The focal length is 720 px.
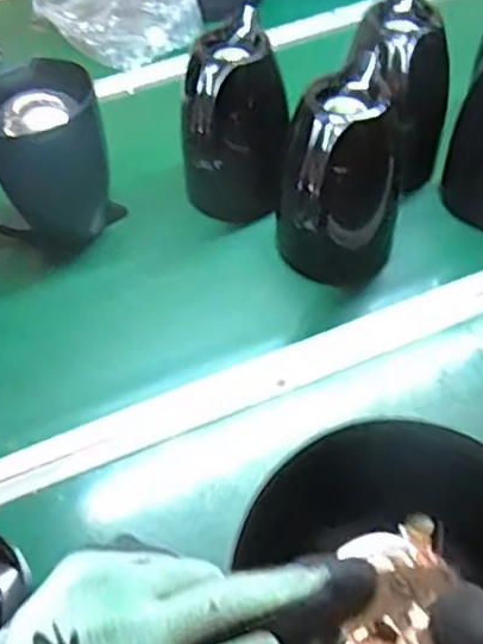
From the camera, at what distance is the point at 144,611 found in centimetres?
24.1

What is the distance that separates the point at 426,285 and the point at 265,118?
10.08 inches

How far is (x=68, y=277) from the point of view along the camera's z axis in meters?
0.789

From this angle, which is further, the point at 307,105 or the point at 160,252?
the point at 160,252

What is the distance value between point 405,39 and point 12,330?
1.655ft

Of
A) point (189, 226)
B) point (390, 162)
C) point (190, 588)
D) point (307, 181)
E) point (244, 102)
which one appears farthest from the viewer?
point (189, 226)

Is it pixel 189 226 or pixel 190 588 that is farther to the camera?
pixel 189 226

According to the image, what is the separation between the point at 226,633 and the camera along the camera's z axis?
23.8 cm

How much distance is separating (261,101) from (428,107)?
0.190 metres

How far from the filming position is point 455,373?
2.319ft

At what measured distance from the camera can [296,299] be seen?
785mm

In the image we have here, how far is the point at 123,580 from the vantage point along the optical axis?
9.91 inches

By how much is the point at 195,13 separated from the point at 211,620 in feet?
3.230

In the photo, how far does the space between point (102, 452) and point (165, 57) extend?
0.636m

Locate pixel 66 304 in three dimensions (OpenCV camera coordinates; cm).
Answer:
(-18.9, -1.9, 76.6)

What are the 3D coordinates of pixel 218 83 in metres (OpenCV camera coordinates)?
(-0.023, -0.234, 0.692)

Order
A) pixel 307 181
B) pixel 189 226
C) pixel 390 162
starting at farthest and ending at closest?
pixel 189 226 > pixel 390 162 > pixel 307 181

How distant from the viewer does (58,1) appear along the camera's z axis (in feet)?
3.700

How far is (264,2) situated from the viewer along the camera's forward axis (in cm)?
115.9

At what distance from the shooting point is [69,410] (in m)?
0.729

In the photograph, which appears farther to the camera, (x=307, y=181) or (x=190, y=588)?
(x=307, y=181)

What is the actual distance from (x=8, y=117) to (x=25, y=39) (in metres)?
0.414

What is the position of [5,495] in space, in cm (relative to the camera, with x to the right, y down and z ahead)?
(-21.1, 15.5, 64.3)
